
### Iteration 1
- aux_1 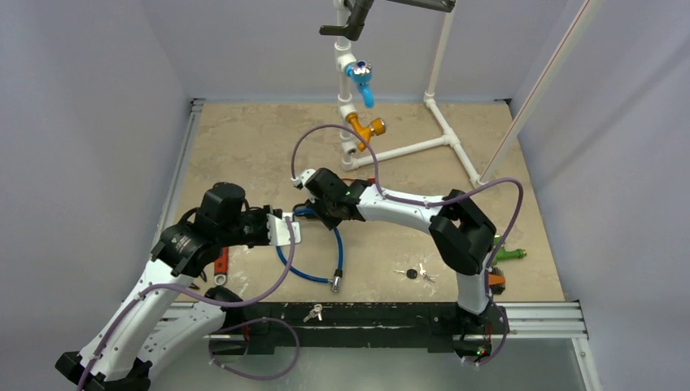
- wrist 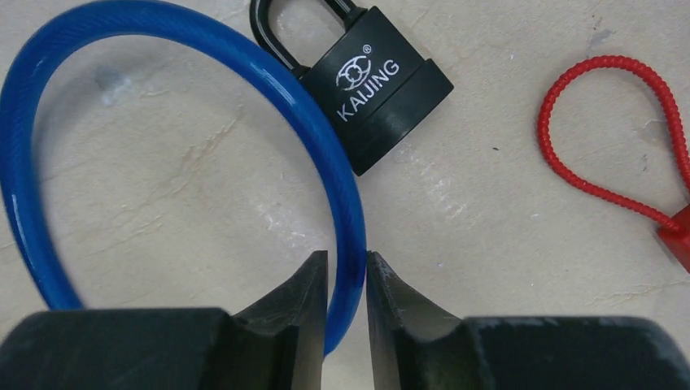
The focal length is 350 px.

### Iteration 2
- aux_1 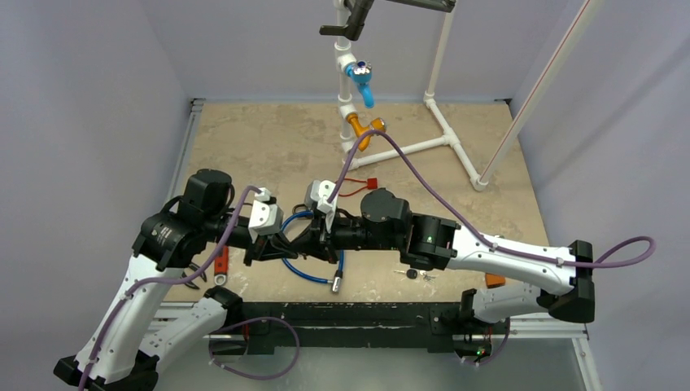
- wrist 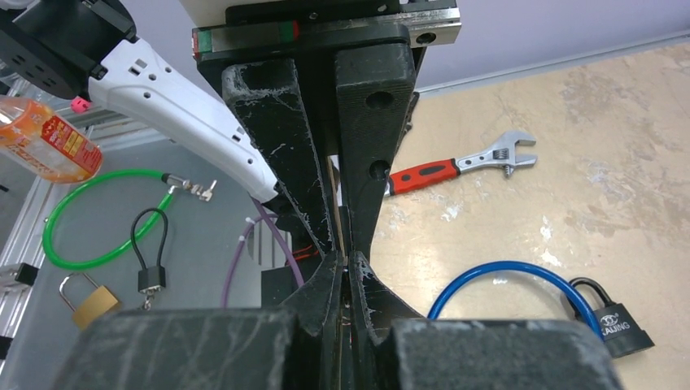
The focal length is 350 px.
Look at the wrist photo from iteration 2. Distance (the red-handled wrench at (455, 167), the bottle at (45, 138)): 64 centimetres.
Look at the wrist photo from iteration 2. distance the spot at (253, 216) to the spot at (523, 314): 39 centimetres.
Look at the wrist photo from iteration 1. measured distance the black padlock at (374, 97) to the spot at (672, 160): 17 centimetres.
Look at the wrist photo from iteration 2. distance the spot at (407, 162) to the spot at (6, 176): 252 centimetres.
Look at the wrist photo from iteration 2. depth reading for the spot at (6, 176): 200 centimetres.
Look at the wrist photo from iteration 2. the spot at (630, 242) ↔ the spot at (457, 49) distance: 41 centimetres.
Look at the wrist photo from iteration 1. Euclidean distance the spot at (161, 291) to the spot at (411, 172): 15 centimetres.
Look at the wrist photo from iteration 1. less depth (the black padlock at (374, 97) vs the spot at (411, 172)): The black padlock at (374, 97).
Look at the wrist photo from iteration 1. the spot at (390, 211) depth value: 19 centimetres.
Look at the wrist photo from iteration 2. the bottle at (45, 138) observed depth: 56 centimetres.
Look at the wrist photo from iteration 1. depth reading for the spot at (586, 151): 18 centimetres.
